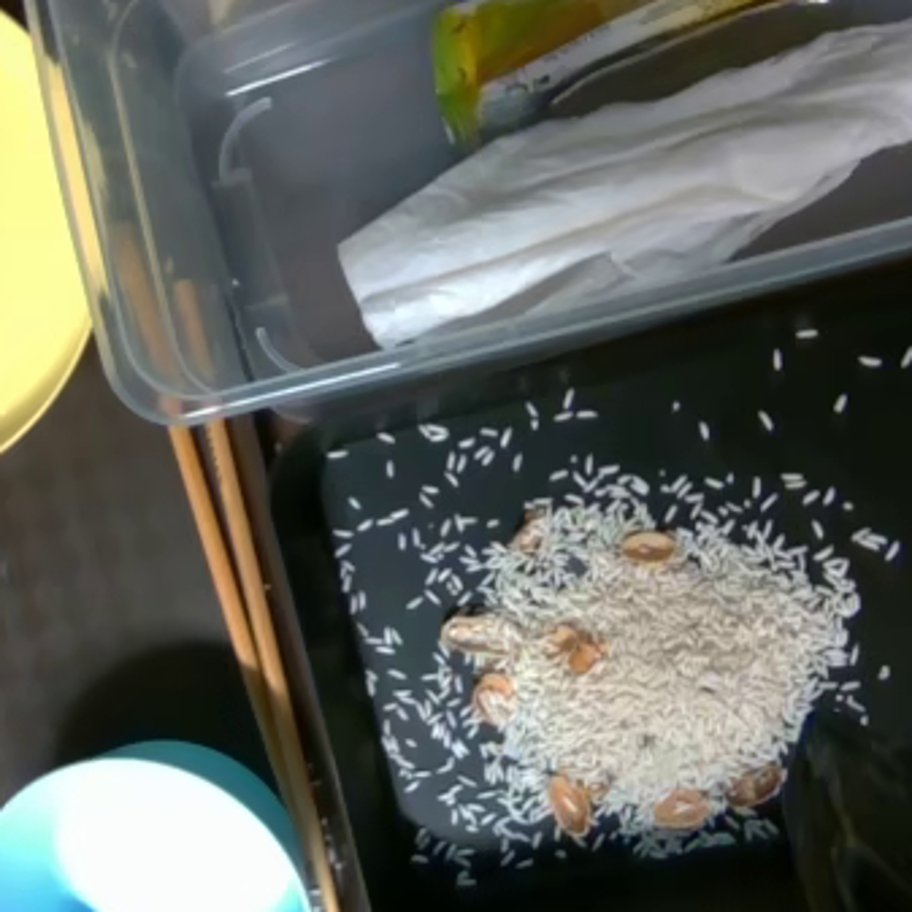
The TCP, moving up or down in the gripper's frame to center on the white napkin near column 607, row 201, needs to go 3.3 cm up.
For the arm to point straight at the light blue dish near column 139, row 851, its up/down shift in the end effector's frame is 19.8 cm down.
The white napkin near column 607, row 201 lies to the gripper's right.
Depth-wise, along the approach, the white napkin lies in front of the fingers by 20.5 cm.
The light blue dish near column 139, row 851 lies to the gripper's left.
